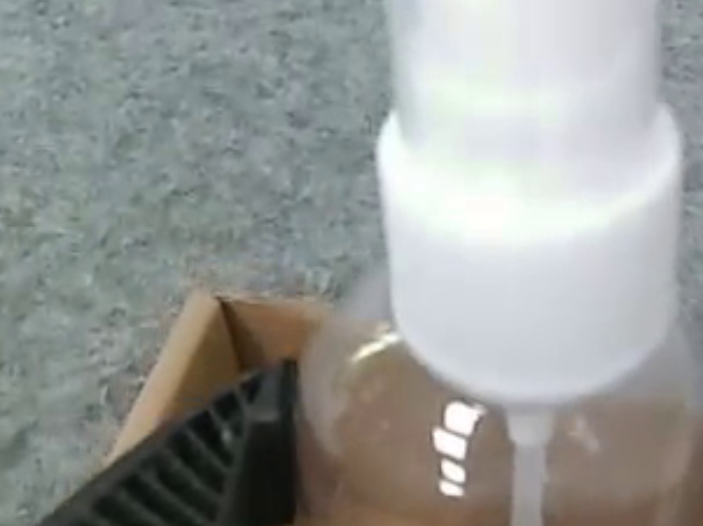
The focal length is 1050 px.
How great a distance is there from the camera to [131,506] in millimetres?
102

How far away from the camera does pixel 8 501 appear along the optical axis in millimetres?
201

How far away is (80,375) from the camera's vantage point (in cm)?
21.4

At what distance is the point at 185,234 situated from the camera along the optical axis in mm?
235

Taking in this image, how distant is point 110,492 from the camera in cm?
10.4

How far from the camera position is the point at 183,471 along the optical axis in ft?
0.356

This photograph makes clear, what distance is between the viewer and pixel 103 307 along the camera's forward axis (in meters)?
0.223

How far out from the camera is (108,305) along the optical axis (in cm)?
22.4

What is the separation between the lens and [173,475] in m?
0.109
